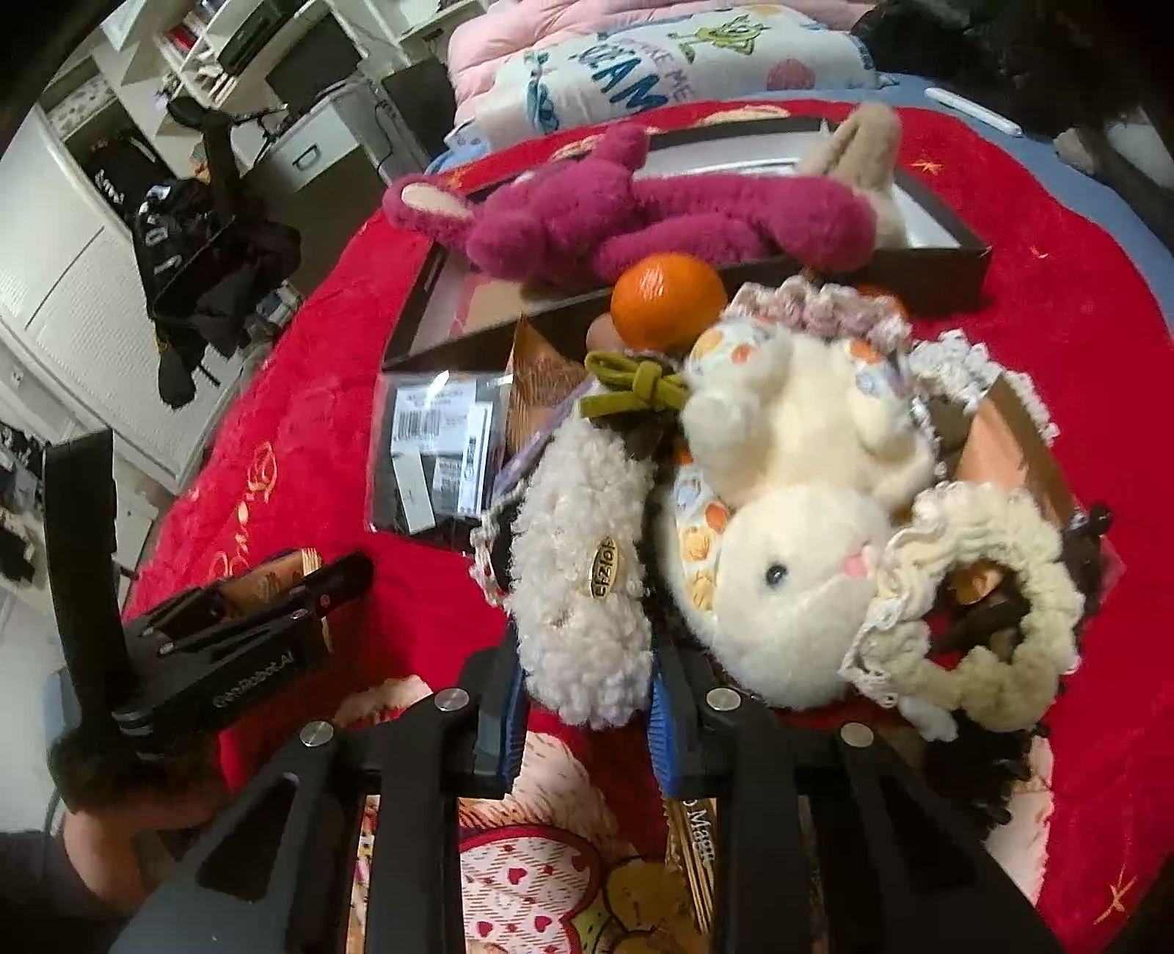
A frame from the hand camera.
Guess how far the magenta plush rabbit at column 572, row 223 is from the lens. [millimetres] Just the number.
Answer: 192
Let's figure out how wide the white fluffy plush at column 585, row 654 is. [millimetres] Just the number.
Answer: 32
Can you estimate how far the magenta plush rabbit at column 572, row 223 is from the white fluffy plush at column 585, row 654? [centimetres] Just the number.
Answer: 20
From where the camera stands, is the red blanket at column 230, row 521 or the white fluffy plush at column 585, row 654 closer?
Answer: white fluffy plush
